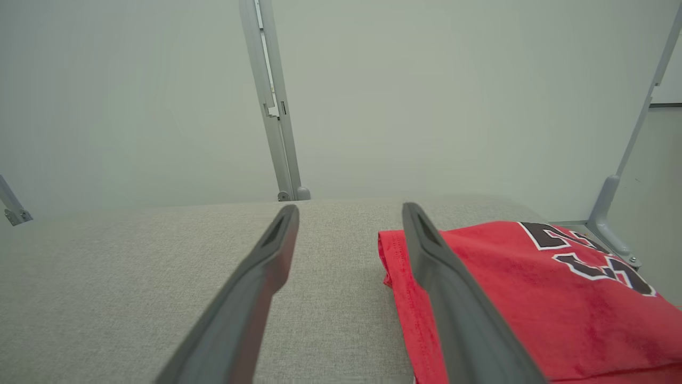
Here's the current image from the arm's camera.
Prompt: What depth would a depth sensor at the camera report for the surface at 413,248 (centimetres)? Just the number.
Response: 9.0

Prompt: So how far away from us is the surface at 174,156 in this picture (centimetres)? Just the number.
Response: 78.5

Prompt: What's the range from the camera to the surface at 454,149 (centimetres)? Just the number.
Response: 73.8

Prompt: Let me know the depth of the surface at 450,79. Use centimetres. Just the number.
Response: 65.8

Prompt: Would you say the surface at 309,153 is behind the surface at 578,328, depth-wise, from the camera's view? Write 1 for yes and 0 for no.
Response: 1

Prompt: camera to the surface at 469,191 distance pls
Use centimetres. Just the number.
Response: 79.2

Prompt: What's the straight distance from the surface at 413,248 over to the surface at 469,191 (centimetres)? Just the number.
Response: 79.3

